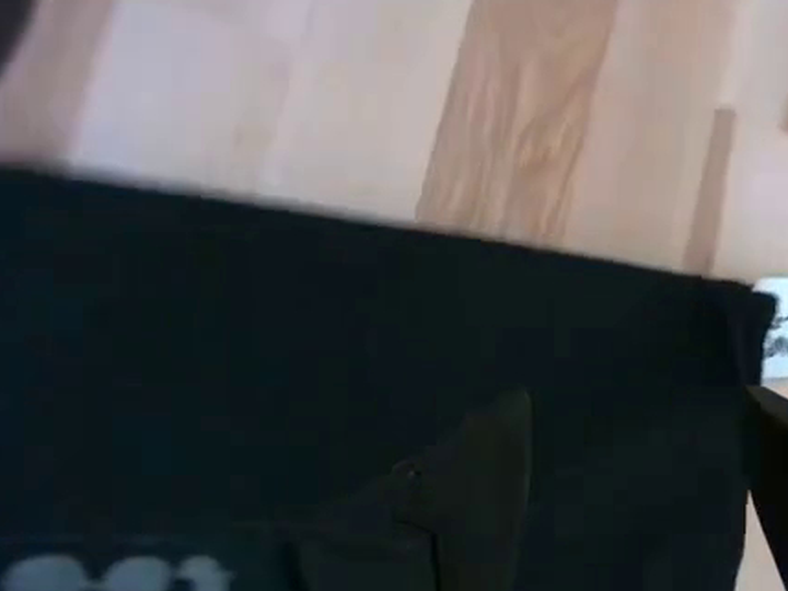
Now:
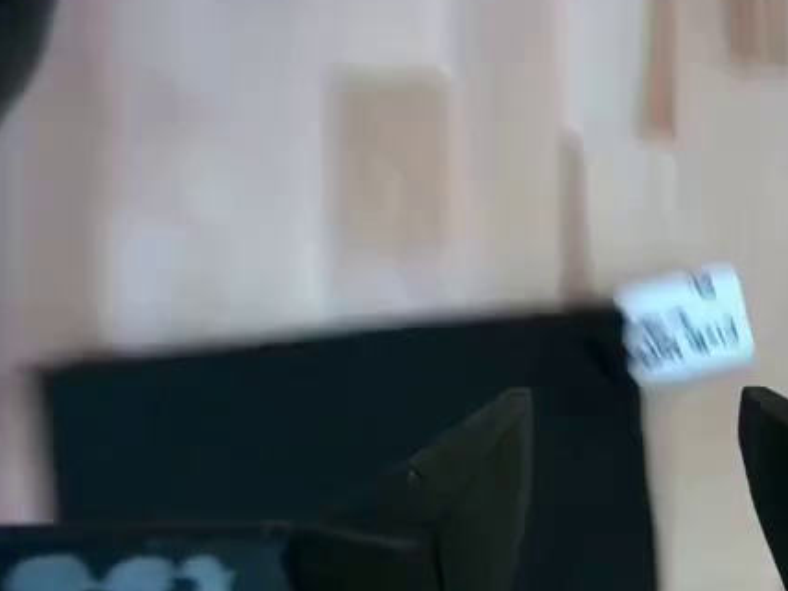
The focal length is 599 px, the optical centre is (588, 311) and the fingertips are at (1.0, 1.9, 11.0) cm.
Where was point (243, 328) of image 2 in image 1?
[296, 196]
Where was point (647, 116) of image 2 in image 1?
out of view
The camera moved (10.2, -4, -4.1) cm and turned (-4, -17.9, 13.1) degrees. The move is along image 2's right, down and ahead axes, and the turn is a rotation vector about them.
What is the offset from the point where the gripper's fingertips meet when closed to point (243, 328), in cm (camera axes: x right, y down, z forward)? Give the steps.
Same point in image 1: (296, 196)
Lens distortion: small
Without the rotation = (296, 196) rotated by (4, 17.9, -13.1) degrees = (479, 209)
Shift in x = 479 − 243 = 236 px
Pixels from centre = 479 − 588 = -109 px
Depth = (focal length × move right − pixels from centre × move ahead) / shift = (599 × 10.2 − (-109) × (-4.1)) / 236 = (6109.8 − 446.9) / 236 = 5662.9 / 236 = 24.0 cm
Right of the camera = (x − centre x) × depth / focal length = (243 − 588) × 24.0 / 599 = -13.8 cm
Down from the camera = (y − centre y) × depth / focal length = (328 − 311) × 24.0 / 599 = 0.7 cm
From the fingertips = (right, down, depth) − fingertips = (-13.8, 0.7, 24.0) − (1.0, 1.9, 11.0) = (-14.8, -1.2, 13.0) cm
Is that point where the fingertips would close? no
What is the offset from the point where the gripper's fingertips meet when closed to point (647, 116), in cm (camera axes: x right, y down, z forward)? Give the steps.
Same point in image 1: out of view, so can't triangulate
Depth by eye ≈ 23.4 cm
Right of the camera = (x − centre x) × depth / focal length = (647 − 588) × 23.4 / 599 = 2.3 cm
Down from the camera = (y − centre y) × depth / focal length = (116 − 311) × 23.4 / 599 = -7.6 cm
From the fingertips = (right, down, depth) − fingertips = (2.3, -7.6, 23.4) − (1.0, 1.9, 11.0) = (1.3, -9.5, 12.4) cm
Is that point where the fingertips would close? no
